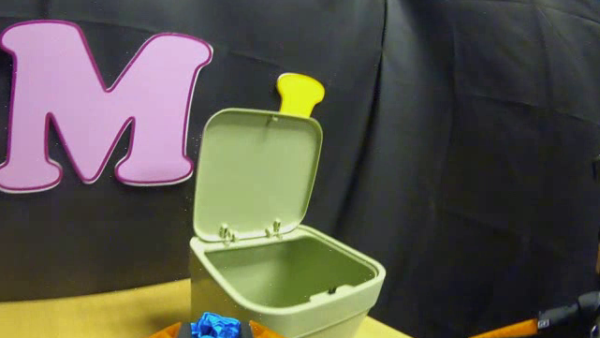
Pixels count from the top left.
<question>Work out which of the surface at 64,252 and the surface at 101,257 is closer to the camera.</question>
<answer>the surface at 64,252</answer>
<question>I want to know how far the surface at 114,176 is from the camera. A rough figure will do. Don't use digits.</question>
<answer>forty-two centimetres</answer>
<question>Quick one: depth of the surface at 41,166? A rough figure will do. Don't use digits.</question>
<answer>thirty-two centimetres</answer>
<question>Please give distance of the surface at 442,272 from the surface at 64,252. A rough figure will do. Don't use digits.</question>
<answer>one hundred four centimetres</answer>
<question>Depth estimate for the surface at 126,181, please. A rough figure will do. Don't use digits.</question>
<answer>forty-three centimetres</answer>
